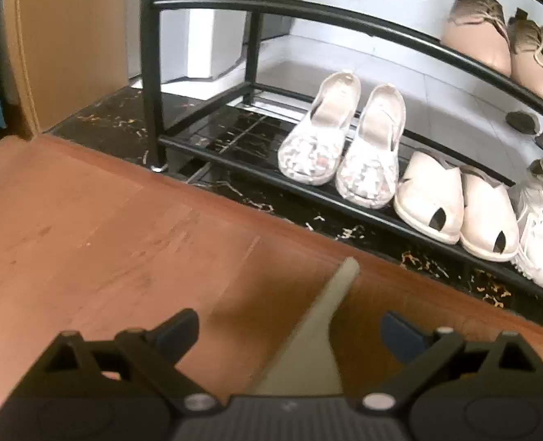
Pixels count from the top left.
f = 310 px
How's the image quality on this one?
It's evenly lit and clear enough to make out the main items.
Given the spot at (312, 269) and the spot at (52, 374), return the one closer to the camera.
spot at (52, 374)
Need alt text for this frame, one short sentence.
Light-coloured shoes sit on a black metal rack, with dark gripper fingers in the foreground.
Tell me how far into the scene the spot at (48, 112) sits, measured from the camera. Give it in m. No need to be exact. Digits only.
0.51
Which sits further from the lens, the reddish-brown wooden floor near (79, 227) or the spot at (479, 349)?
reddish-brown wooden floor near (79, 227)
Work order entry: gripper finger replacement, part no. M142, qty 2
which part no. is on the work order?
M142
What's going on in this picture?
A gripper camera looks across a brown floor at a black rack holding pairs of pale shoes, with a tapered greenish-grey piece visible between the fingers.
